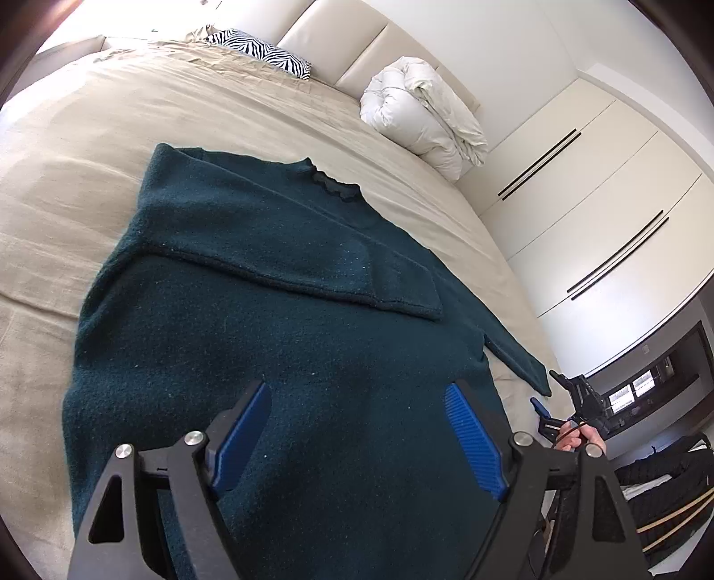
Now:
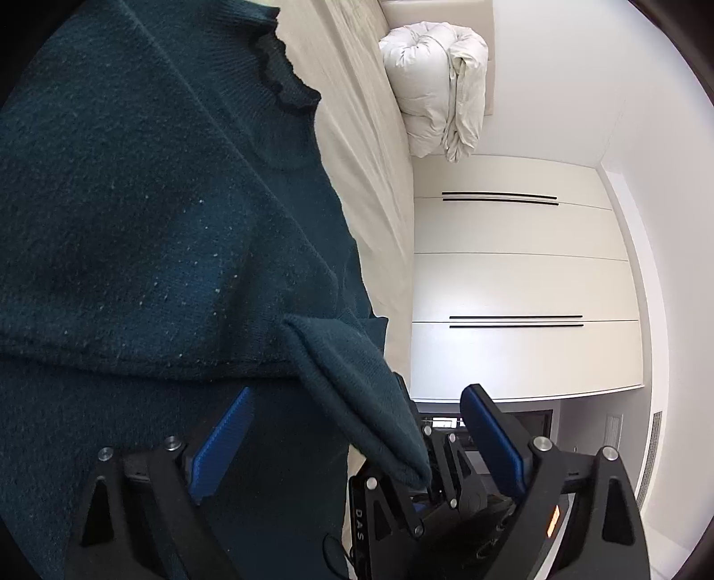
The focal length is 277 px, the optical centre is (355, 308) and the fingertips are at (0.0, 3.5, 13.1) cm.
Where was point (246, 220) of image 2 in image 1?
[362, 247]
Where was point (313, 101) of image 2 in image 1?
[357, 190]
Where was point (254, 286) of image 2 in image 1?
[379, 271]
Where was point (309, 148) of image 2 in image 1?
[371, 213]
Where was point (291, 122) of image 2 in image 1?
[354, 204]
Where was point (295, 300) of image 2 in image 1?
[404, 277]
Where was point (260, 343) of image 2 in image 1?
[394, 293]
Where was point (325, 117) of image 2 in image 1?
[368, 194]
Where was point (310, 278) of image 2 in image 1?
[408, 268]
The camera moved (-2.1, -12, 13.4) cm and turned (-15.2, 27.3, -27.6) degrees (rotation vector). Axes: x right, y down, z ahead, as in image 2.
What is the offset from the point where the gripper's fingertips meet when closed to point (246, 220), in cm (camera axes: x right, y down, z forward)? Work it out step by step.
In image 1: (362, 247)
Lens distortion: small
Corrected for the turn = (362, 247) rotated by (15.2, -27.3, 27.6) degrees = (275, 133)
Parallax in y = 133 - 220 = -87 px
Pixels from centre = 133 - 308 = -175 px
Depth = (focal length * move down - pixels from centre * move ahead) / parallax = (277 * (-12) - (-175) * 13.4) / (-87) = (-3324 - (-2345)) / (-87) = -979 / (-87) = 11.3 cm
Right of the camera: about -4.8 cm
Down from the camera: about -4.0 cm
From the fingertips = (right, down, depth) - fingertips = (-4.8, -4.0, 11.3) - (0.0, 3.5, 13.1) = (-4.8, -7.5, -1.8) cm
Between the fingers? no
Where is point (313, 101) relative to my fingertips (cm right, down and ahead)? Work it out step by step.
In image 1: (357, 190)
Lens distortion: too large to triangulate
Depth: about 17.3 cm
Right of the camera: about -3.3 cm
Down from the camera: about -16.5 cm
From the fingertips = (right, down, depth) - fingertips = (-3.3, -16.5, 17.3) - (0.0, 3.5, 13.1) = (-3.3, -20.0, 4.2) cm
Between the fingers? no
